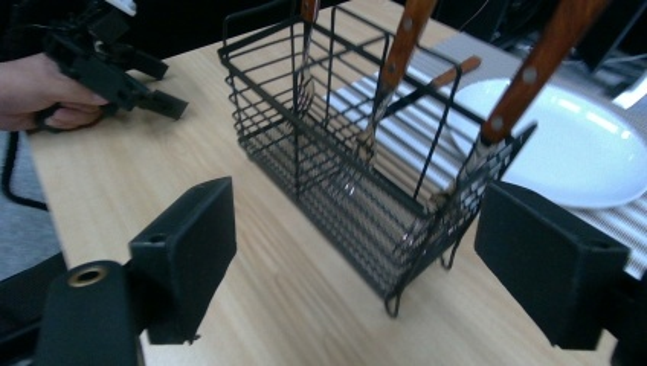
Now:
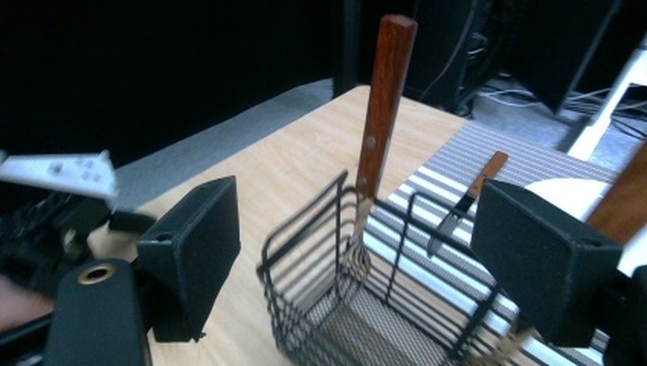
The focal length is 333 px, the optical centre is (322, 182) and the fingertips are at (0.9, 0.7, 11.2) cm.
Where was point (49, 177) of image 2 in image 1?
out of view
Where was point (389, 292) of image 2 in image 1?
[326, 127]
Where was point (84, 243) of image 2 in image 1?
[109, 51]
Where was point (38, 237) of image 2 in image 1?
[78, 35]
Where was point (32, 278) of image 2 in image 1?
[74, 62]
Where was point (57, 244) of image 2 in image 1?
[90, 44]
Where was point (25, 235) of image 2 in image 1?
[68, 31]
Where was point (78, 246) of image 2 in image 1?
[105, 51]
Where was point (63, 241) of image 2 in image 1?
[94, 44]
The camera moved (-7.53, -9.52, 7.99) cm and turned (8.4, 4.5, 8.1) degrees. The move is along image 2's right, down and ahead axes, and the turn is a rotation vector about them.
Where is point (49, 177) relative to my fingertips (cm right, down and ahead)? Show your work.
In image 1: out of view, so can't triangulate
Depth ~ 21.5 cm
Right of the camera ~ -17.9 cm
Down from the camera ~ -0.3 cm
From the fingertips = (right, down, depth) - fingertips = (-17.9, -0.3, 21.5) - (0.9, 0.7, 11.2) = (-18.8, -1.0, 10.3) cm
Between the fingers? no
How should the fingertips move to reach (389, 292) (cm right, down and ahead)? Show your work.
In image 1: (326, 127)
Lens distortion: small
With the camera's turn undone = (326, 127) rotated by (-8.4, -4.5, -8.1) degrees = (296, 178)
Shift in y = 178 - 292 = -114 px
Pixels from centre = 178 - 182 = -4 px
Depth = (focal length * move down - pixels from centre * move ahead) / shift = (333 * (-9.52) - (-4) * 7.99) / (-114) = (-3170.16 - (-31.96)) / (-114) = -3138.2 / (-114) = 27.5 cm
Right of the camera = (x - centre x) * depth / focal length = (389 - 322) * 27.5 / 333 = 5.5 cm
Down from the camera = (y - centre y) * depth / focal length = (292 - 182) * 27.5 / 333 = 9.1 cm
From the fingertips = (right, down, depth) - fingertips = (5.5, 9.1, 27.5) - (0.9, 0.7, 11.2) = (4.6, 8.4, 16.3) cm
Between the fingers? no
